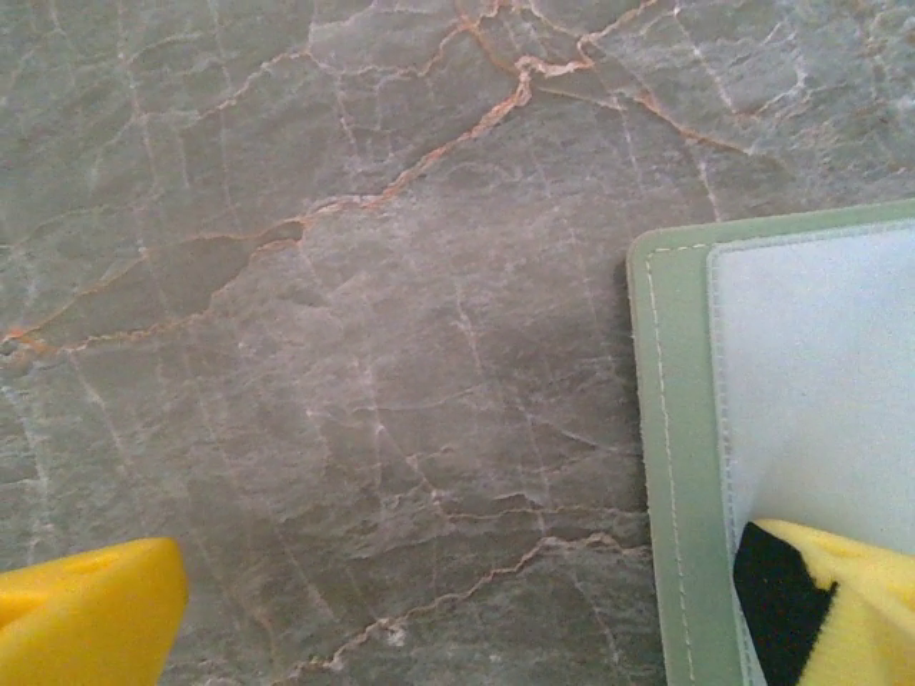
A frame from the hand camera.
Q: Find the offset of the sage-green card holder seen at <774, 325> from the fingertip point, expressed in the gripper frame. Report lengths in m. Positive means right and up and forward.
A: [+0.053, +0.034, +0.018]
